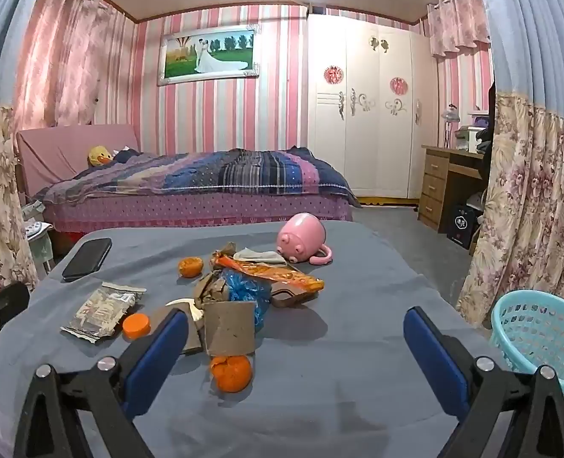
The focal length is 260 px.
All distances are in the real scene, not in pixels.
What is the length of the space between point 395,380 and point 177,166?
1796mm

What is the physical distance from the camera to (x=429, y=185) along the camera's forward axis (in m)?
2.12

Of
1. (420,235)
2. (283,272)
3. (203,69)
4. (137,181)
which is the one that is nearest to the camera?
(283,272)

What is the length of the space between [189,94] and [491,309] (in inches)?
141.50

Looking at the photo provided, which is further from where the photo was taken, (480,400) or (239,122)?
(239,122)

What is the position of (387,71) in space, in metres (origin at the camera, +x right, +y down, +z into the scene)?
(1.141, -1.751, 2.347)

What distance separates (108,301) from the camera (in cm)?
30.7

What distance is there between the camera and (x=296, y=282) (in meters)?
0.31

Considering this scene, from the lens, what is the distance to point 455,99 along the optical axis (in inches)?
85.04

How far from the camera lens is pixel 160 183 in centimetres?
134.3

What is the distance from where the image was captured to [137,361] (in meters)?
0.07

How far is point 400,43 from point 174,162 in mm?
2751

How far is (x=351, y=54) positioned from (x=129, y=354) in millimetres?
3039

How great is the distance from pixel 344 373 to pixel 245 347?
10.5cm

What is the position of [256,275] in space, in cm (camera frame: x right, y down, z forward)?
(-3.2, 5.9, 32.7)

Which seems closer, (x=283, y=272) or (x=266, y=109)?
(x=283, y=272)

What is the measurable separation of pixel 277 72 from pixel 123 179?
2.39 metres

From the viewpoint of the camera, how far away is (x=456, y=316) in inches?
11.89

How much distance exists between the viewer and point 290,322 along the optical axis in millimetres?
315

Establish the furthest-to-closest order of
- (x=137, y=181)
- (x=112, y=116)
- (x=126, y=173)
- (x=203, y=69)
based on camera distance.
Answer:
(x=203, y=69)
(x=112, y=116)
(x=126, y=173)
(x=137, y=181)

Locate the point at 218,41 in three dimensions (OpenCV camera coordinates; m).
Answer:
(-0.840, -2.395, 2.653)

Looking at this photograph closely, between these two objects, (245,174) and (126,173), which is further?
(126,173)

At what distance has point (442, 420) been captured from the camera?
16.0cm
